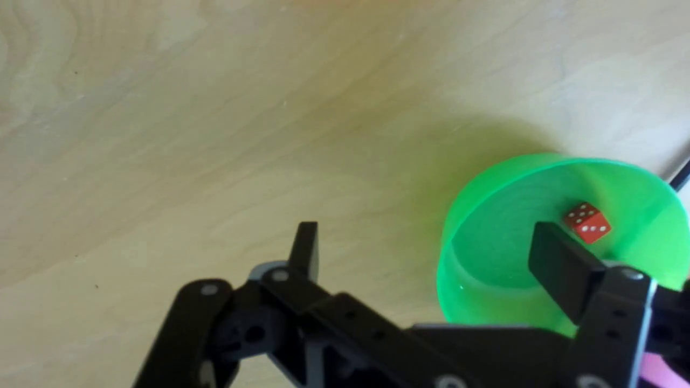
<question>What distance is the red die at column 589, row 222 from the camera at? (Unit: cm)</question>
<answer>about 20.7 centimeters</answer>
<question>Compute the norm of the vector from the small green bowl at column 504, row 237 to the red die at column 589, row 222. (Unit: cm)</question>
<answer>about 4.4 centimeters</answer>
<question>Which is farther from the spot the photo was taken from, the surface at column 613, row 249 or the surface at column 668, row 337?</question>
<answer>the surface at column 613, row 249</answer>
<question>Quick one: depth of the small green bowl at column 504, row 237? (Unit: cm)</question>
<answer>about 23.0 centimeters</answer>
